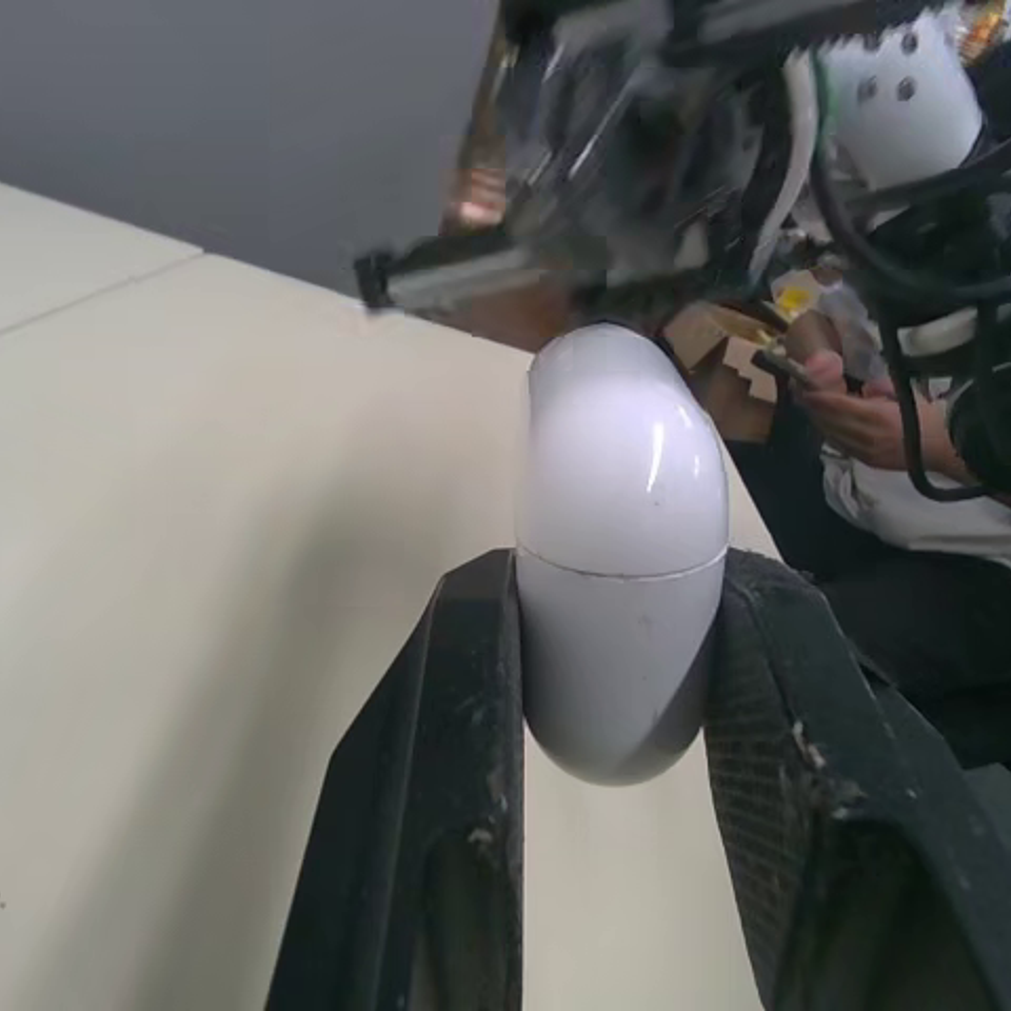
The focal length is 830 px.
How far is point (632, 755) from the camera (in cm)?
8.0
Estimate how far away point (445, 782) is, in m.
0.062
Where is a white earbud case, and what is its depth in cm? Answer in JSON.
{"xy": [622, 538], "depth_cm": 7.5}
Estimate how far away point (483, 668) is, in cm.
6.9
